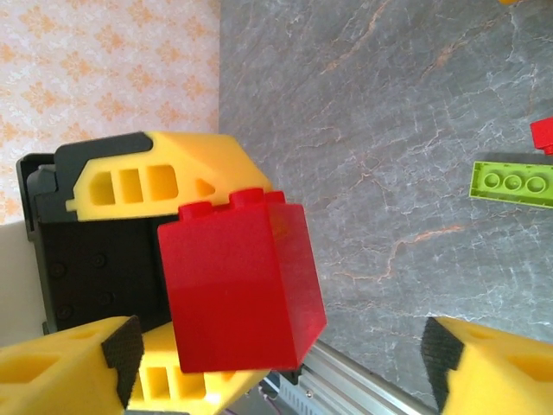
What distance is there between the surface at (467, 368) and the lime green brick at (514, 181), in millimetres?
about 256 mm
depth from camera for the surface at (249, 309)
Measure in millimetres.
about 86 mm
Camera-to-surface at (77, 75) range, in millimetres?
about 680 mm
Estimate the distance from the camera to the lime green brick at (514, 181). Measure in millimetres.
about 272 mm
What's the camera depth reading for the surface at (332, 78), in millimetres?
about 462 mm
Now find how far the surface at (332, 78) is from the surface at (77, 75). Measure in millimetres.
about 538 mm
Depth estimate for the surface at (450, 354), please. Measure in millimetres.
about 79 mm
